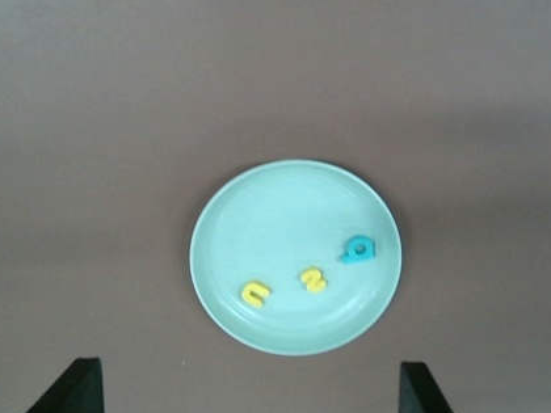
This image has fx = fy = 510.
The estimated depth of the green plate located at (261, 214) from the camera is 48.4 centimetres.
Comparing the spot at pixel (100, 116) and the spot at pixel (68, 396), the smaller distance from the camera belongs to the spot at pixel (68, 396).
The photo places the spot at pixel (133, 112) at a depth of 46.1 centimetres.
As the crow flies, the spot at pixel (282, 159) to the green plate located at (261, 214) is 5.6 centimetres.
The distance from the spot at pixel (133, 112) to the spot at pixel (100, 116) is 3.1 centimetres.
